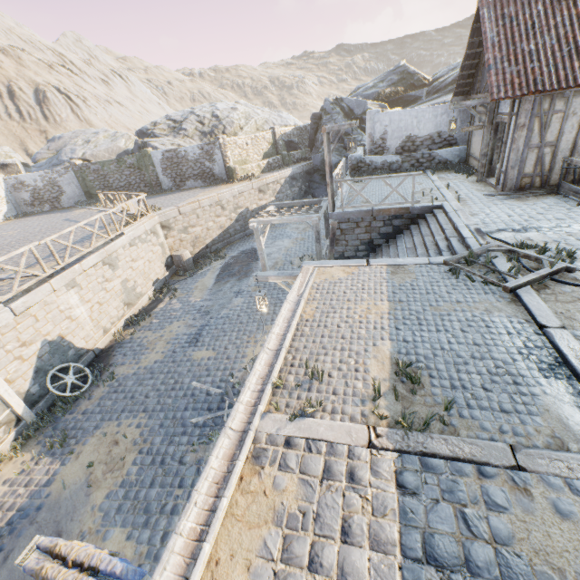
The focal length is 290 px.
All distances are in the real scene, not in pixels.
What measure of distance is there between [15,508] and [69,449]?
1.38m

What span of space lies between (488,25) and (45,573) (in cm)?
1602

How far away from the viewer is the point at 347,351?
185 inches

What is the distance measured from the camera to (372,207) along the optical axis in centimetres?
1120

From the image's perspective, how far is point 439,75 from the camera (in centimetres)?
2739

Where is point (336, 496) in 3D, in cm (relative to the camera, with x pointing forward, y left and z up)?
(290, -47, -206)

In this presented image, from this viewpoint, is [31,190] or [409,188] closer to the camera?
[409,188]

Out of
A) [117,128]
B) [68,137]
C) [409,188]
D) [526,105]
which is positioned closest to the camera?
[526,105]

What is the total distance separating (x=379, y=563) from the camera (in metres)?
2.43

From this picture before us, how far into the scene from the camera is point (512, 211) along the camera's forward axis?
28.6 feet

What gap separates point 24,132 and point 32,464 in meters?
51.3

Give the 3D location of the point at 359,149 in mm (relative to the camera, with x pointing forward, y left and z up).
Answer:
(20656, -4938, 10038)

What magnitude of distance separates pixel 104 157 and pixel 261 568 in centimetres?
3108

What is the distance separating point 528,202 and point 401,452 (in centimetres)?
982

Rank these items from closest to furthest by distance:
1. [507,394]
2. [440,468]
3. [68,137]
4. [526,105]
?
[440,468] → [507,394] → [526,105] → [68,137]

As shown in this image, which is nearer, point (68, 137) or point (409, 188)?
point (409, 188)

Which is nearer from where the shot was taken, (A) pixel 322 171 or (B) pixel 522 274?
(B) pixel 522 274

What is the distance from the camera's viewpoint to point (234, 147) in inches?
894

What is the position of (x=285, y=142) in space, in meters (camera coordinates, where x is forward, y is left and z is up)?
(26.80, 0.38, 13.61)

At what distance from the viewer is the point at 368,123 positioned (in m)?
15.9

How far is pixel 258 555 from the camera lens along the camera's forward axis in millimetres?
2594

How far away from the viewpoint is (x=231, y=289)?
560 inches

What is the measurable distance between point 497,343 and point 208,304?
11.3m
